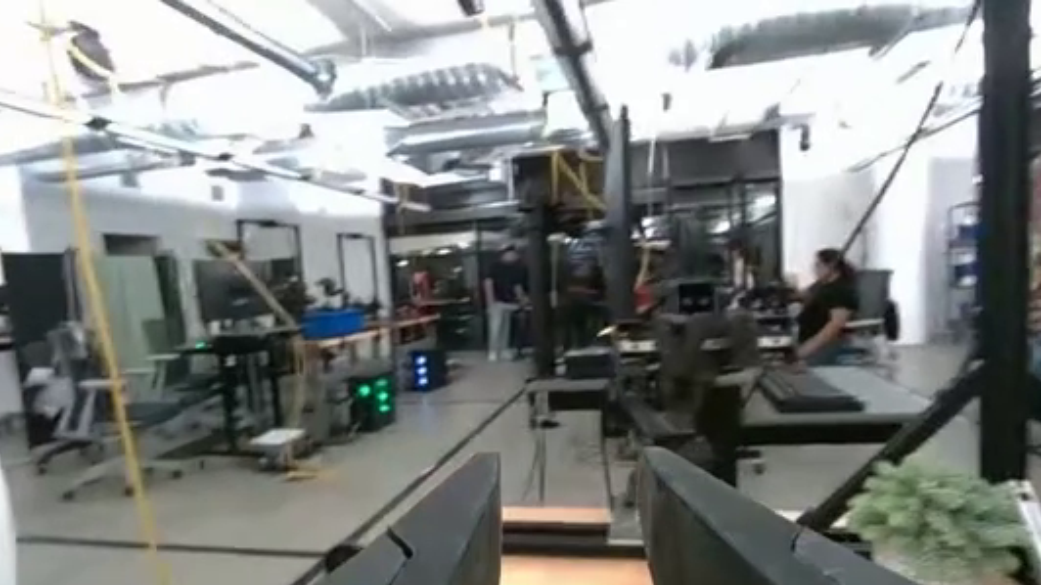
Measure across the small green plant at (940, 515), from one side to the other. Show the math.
True size: about 10.3 cm
Opposite edges: (925, 562), (956, 469)
Apparent size = sqrt((956 - 925)^2 + (562 - 469)^2) = 98 px
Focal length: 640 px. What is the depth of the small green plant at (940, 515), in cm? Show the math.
Distance from the camera = focal length * true size / apparent size = 640 * 10.3 / 98 = 67.3 cm
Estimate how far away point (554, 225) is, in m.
1.418
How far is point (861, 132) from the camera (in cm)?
501.6
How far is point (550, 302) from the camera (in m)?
1.389
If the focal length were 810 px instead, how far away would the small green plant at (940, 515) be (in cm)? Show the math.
Distance from the camera = focal length * true size / apparent size = 810 * 10.3 / 98 = 85.1 cm
